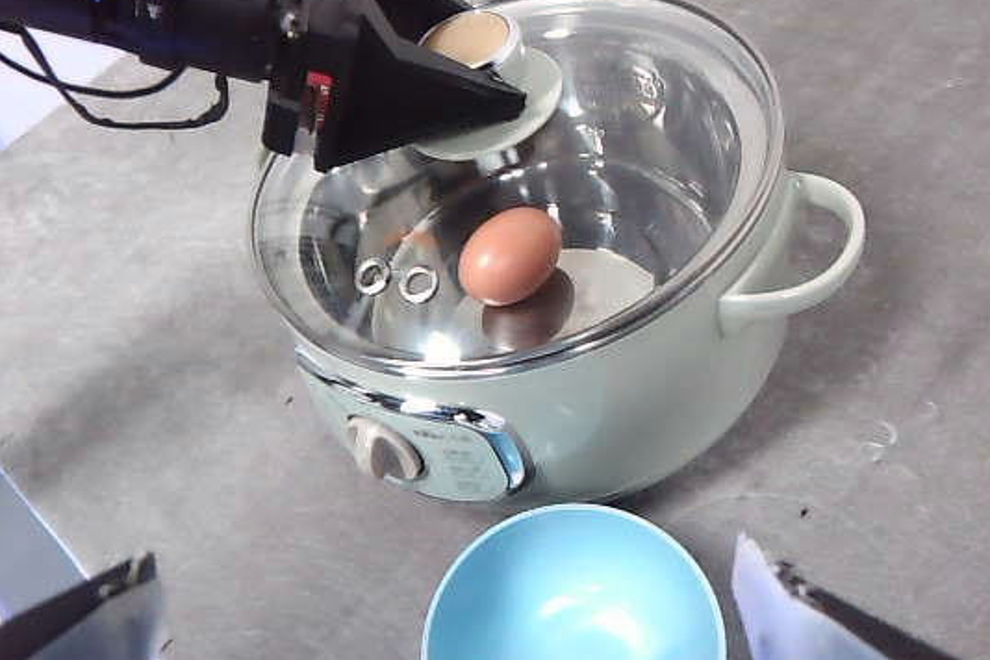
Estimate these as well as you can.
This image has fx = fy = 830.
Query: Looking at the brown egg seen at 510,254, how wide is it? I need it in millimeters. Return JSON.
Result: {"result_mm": 57}
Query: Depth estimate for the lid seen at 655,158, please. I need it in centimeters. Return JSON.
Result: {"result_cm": 42.2}
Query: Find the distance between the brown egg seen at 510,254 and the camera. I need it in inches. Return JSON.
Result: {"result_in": 16.3}
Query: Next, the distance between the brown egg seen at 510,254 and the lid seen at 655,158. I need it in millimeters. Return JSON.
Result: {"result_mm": 89}
